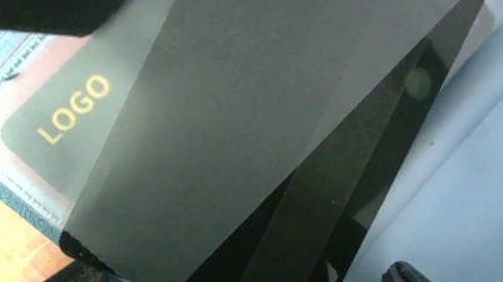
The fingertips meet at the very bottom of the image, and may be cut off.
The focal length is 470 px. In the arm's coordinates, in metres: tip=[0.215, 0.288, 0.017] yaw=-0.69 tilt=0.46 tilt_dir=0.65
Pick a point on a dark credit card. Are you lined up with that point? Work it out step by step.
Dark credit card: pixel (268, 86)
Where the gripper would land: (250, 278)
Offset right in the picture: about 0.003 m
Offset up in the picture: about 0.039 m
Picture right, in the arm's axes = (cos(yaw), sin(yaw)) = (cos(-0.69), sin(-0.69)) = (0.771, -0.637)
Picture up, in the arm's axes = (-sin(yaw), cos(yaw)) = (0.637, 0.771)
Move = offset right * picture right + offset up * picture up = 0.003 * (0.771, -0.637) + 0.039 * (0.637, 0.771) = (0.027, 0.028) m
New position = tip + move = (0.215, 0.288) + (0.027, 0.028) = (0.242, 0.316) m
Distance to move = sqrt(0.027^2 + 0.028^2) = 0.039 m
Lined up (within 0.02 m)? 0.039 >= 0.02, so no
